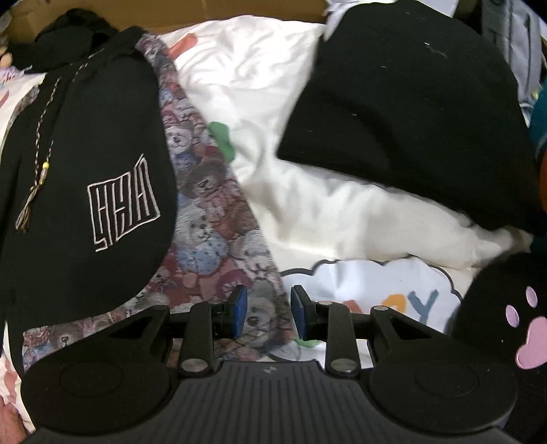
Which has the larger distance to the camera, the spot at column 424, row 234 or the spot at column 251, row 161? Use a full sentence.

Ranking the spot at column 424, row 234 and the spot at column 251, row 161 by depth, the farther comes out as the spot at column 251, row 161.

Depth estimate for the spot at column 62, row 282, please. Use a full sentence.

Looking through the camera, the spot at column 62, row 282 is about 182 millimetres away.

The spot at column 414, row 297 is how far from the camera? Use a full sentence.

The spot at column 414, row 297 has a depth from the camera of 172 millimetres.

From this vantage point, how far off is the spot at column 373, row 225? Use a full sentence.

From where the picture was taken, the spot at column 373, row 225 is about 191 millimetres away.

